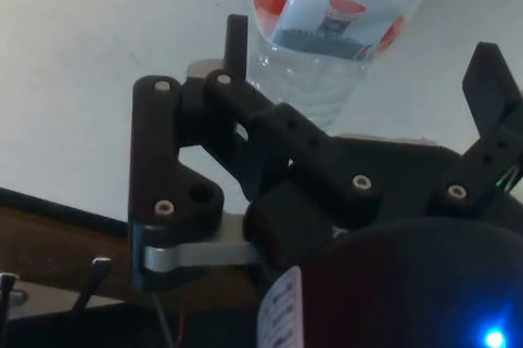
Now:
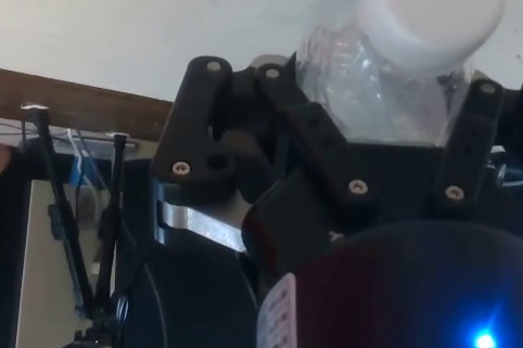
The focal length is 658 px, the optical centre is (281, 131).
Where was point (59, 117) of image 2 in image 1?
out of view
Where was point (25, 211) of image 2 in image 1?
out of view
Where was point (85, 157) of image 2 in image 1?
out of view
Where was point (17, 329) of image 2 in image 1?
out of view
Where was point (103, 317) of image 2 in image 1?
out of view
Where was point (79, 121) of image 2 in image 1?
out of view
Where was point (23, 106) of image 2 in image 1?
out of view
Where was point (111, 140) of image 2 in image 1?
out of view
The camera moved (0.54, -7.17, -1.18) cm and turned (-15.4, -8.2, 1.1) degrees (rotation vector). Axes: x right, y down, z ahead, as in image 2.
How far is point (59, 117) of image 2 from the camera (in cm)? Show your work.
Same point in image 1: out of view, so can't triangulate
Depth by eye: about 111.6 cm
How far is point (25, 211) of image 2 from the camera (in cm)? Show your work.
Same point in image 1: out of view, so can't triangulate
Depth by eye: about 134.8 cm
